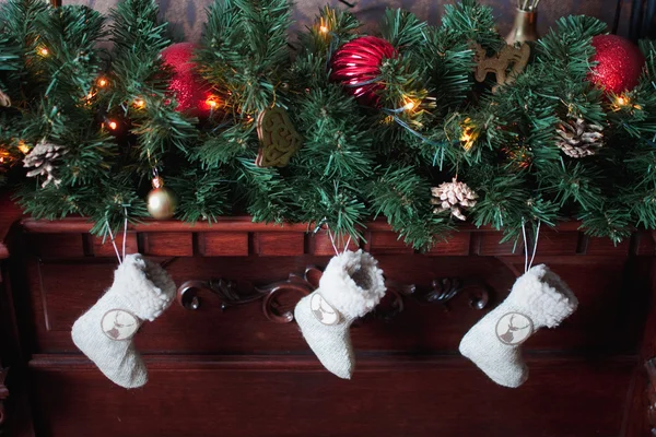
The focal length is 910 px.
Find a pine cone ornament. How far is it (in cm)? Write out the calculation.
Location: (580, 138)
Edges: (559, 138), (602, 139)
Span in pixels = sqrt((602 - 559)**2 + (139 - 138)**2) = 43 px
Real span ~ 5.1 cm
Depth = focal length * real span / span in pixels = 910 * 5.1 / 43 = 107.9 cm
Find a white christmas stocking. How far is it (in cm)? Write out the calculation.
Location: (124, 319)
Edges: (102, 371), (148, 260)
Span in pixels = sqrt((148 - 102)**2 + (371 - 260)**2) = 120 px
Real span ~ 14.6 cm
Depth = focal length * real span / span in pixels = 910 * 14.6 / 120 = 110.7 cm
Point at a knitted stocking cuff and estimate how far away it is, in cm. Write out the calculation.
Location: (542, 297)
Edges: (515, 282), (571, 313)
Span in pixels = sqrt((571 - 515)**2 + (313 - 282)**2) = 64 px
Real span ~ 7.7 cm
Depth = focal length * real span / span in pixels = 910 * 7.7 / 64 = 109.5 cm
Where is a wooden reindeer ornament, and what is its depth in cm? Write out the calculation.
Location: (501, 63)
Edges: (475, 70), (528, 57)
Span in pixels = sqrt((528 - 475)**2 + (70 - 57)**2) = 55 px
Real span ~ 6.8 cm
Depth = focal length * real span / span in pixels = 910 * 6.8 / 55 = 112.5 cm
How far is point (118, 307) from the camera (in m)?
1.096
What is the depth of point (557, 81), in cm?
108.3
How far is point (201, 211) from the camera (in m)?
1.085
